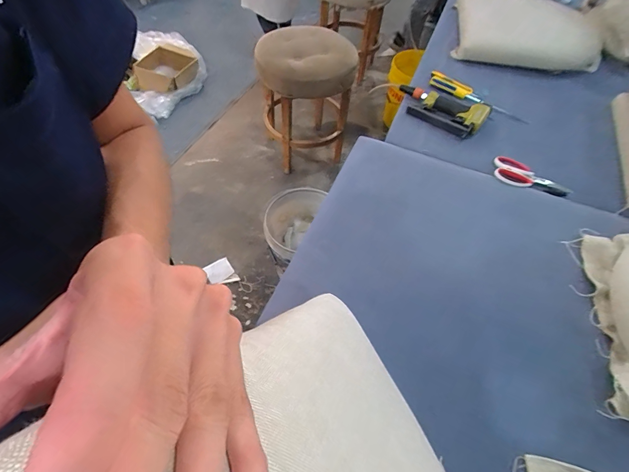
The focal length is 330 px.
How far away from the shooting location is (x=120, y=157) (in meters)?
0.298

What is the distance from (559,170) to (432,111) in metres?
0.341

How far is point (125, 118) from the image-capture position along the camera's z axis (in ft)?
1.063

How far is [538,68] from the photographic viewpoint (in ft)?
3.373

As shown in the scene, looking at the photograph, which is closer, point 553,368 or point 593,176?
point 553,368

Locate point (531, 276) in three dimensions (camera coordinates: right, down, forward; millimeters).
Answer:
(416, 78, 642)

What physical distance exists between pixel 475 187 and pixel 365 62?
1972 mm

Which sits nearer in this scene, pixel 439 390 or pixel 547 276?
pixel 439 390

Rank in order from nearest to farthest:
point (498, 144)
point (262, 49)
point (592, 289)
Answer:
1. point (592, 289)
2. point (498, 144)
3. point (262, 49)

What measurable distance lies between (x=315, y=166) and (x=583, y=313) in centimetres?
151.1

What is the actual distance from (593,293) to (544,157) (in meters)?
0.360

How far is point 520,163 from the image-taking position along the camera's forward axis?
0.801 metres

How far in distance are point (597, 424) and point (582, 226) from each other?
1.266ft

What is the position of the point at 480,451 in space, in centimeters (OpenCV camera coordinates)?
(24.4, 31.7, 49.2)

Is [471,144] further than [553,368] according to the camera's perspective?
Yes

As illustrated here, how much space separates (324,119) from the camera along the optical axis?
6.588 feet

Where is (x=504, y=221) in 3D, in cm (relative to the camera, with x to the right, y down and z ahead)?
(39.9, -3.1, 70.4)

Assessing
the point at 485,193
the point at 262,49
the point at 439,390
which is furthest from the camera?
the point at 262,49

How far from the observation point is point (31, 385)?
0.119 meters

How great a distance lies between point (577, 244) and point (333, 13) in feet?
7.636

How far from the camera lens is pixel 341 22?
232.3cm

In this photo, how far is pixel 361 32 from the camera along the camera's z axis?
2271mm

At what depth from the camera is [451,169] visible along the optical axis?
0.810 metres
